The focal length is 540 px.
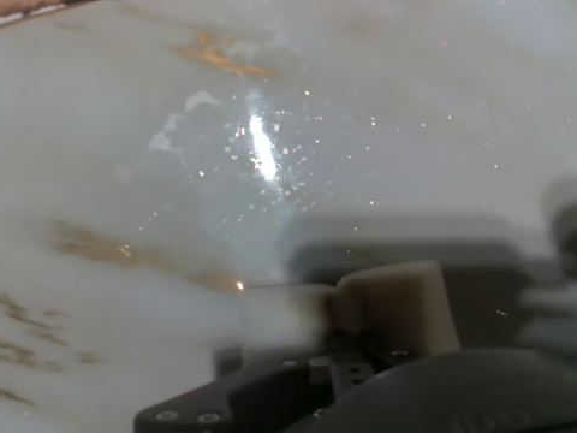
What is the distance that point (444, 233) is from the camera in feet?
0.77

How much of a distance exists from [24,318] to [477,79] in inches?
8.57

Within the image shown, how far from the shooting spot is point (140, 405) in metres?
0.23

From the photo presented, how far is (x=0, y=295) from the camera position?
0.23 m

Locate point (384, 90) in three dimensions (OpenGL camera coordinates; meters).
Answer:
(0.040, 0.053, -0.231)

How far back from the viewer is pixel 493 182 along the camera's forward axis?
0.23 m

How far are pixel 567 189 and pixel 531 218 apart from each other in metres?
0.02

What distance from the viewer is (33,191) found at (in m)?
0.23

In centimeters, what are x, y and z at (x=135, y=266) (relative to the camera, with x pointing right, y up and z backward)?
(-6.6, -2.1, -23.1)

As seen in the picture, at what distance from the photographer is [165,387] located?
0.23 meters

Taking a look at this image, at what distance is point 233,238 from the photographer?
9.12 inches

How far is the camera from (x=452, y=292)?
0.23 metres

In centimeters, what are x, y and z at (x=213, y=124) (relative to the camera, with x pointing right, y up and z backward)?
(-3.2, 3.9, -23.0)

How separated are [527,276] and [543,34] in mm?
101

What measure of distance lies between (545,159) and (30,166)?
0.22 metres

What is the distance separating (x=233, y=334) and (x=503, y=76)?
6.18 inches

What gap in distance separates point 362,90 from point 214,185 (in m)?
0.07

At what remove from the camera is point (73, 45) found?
0.745 ft
